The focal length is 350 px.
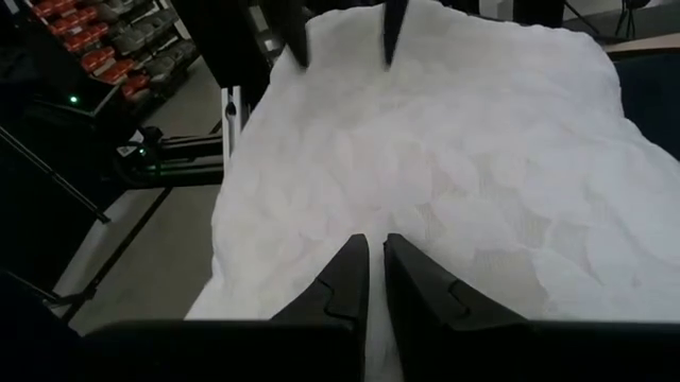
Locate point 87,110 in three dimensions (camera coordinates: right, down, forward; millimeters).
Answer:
(-270, -87, 361)

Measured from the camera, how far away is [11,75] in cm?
32.2

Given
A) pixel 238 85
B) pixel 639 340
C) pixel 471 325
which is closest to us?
pixel 639 340

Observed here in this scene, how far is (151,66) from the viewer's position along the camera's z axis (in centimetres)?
282.4

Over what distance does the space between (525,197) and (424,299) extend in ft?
0.26

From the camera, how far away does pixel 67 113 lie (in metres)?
0.36

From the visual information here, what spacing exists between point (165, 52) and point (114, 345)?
136.98 inches

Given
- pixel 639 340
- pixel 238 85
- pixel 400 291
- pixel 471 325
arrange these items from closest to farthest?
pixel 639 340, pixel 471 325, pixel 400 291, pixel 238 85

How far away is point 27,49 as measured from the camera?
1.072ft

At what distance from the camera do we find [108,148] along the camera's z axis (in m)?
0.39

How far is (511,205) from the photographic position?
12.1 centimetres

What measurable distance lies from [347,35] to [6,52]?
34.1cm

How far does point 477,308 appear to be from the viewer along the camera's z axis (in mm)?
61

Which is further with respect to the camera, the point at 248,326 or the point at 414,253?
the point at 414,253

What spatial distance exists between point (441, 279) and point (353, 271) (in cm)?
1.9

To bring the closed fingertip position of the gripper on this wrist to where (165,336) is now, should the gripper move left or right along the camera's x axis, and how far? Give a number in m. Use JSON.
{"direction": "left", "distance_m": 0.029}

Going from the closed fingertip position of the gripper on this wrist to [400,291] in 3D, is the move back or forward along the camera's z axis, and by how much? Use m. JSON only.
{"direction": "back", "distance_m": 0.031}

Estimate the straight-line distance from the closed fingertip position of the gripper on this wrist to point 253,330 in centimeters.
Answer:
7.7

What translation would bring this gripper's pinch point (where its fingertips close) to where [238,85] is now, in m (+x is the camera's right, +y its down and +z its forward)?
(-0.095, -0.106, 0.170)

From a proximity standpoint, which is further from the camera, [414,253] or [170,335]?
[414,253]

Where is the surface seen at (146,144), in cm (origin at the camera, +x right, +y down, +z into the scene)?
(-23.8, -5.8, 41.5)

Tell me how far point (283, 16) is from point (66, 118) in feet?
1.05

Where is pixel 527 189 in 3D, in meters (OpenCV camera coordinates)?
(0.067, -0.001, 0.123)

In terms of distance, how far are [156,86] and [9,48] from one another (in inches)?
114.10

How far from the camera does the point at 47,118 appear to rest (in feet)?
1.17

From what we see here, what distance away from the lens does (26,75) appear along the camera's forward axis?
32.6 cm
